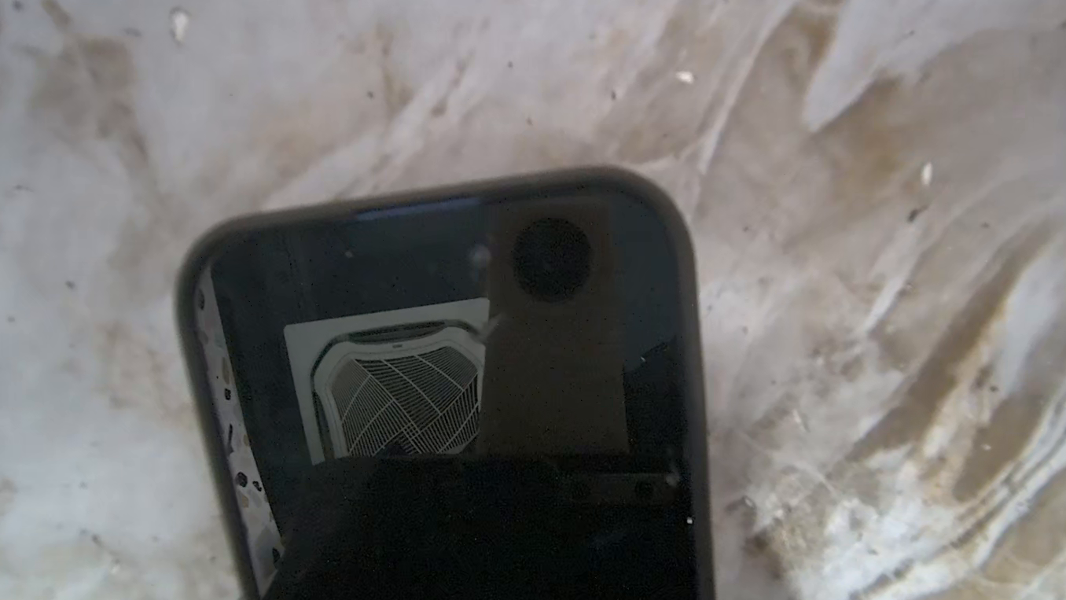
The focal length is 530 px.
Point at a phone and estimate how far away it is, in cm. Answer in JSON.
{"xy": [442, 352], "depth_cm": 8.1}
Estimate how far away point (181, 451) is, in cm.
9.1
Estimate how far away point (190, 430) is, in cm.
9.1
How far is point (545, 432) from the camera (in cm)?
8.3
